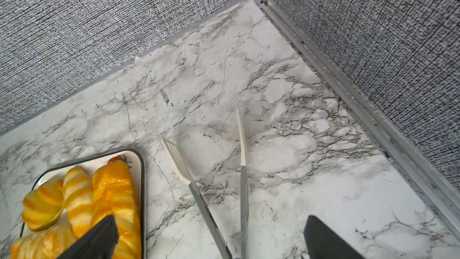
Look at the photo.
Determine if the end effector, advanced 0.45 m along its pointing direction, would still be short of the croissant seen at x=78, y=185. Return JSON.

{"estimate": false}

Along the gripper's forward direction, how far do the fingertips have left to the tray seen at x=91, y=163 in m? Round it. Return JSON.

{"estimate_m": 0.26}

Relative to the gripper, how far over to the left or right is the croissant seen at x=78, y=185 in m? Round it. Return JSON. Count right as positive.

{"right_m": -0.26}

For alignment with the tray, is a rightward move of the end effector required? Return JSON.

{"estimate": false}

